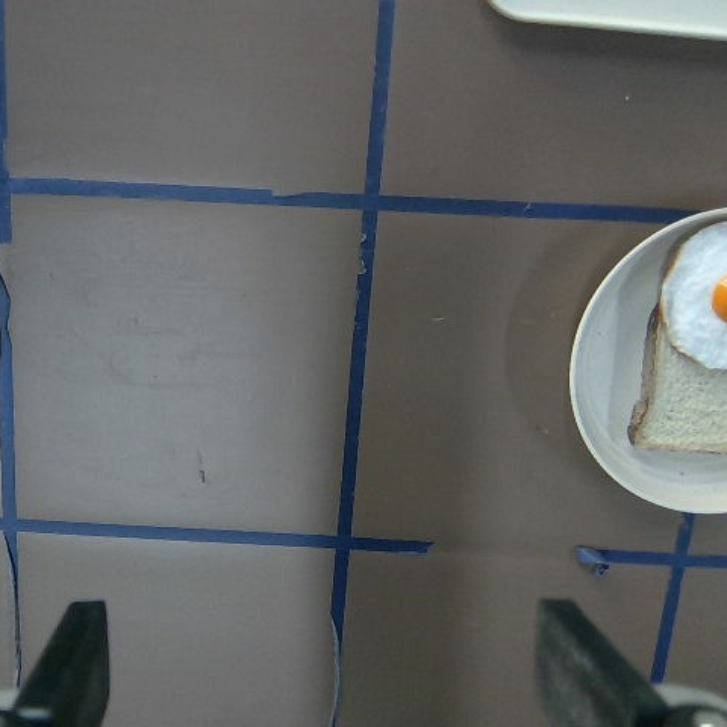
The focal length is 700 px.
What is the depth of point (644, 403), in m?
0.465
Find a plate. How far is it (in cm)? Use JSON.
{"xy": [679, 480], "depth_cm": 48.2}
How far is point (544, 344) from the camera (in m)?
0.475
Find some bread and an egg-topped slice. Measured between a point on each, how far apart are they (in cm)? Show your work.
Bread: pixel (689, 408), depth ≈ 46.0 cm
Egg-topped slice: pixel (703, 280), depth ≈ 43.5 cm
Difference across the image ≈ 8.1 cm
Depth difference = 46.0 - 43.5 = 2.5 cm
Distance = √(difference across the image² + depth difference²) = √(8.1² + 2.5²) = 8.5 cm
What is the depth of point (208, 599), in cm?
52.1
